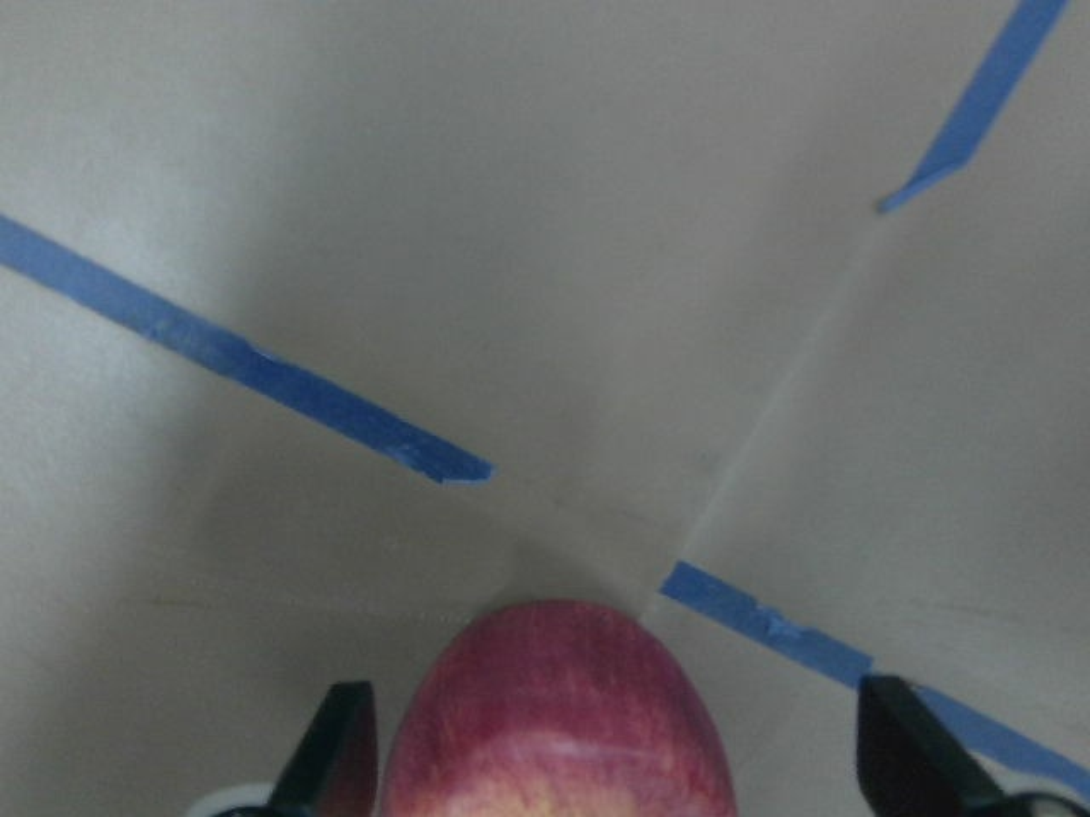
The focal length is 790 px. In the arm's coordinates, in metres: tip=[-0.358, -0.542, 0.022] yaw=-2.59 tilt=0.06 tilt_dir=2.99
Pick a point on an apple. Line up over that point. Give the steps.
Apple: pixel (554, 710)
Where the gripper would land: (610, 694)
Offset right in the picture ≈ -0.012 m
Offset up in the picture ≈ 0.005 m (measured in the arm's xy plane; from this camera angle, the point appears below the landing spot)
Picture right, in the arm's axes = (cos(yaw), sin(yaw)) = (cos(-2.59), sin(-2.59)) = (-0.852, -0.524)
Picture up, in the arm's axes = (-sin(yaw), cos(yaw)) = (0.524, -0.852)
Move = offset right × picture right + offset up × picture up = -0.012 × (-0.852, -0.524) + 0.005 × (0.524, -0.852) = (0.013, 0.002) m
Target = tip + move = (-0.358, -0.542) + (0.013, 0.002) = (-0.345, -0.540) m
Distance to move = √(0.013² + 0.002²) = 0.013 m
Lined up to begin with (within 0.02 m)? 0.013 < 0.02, so yes
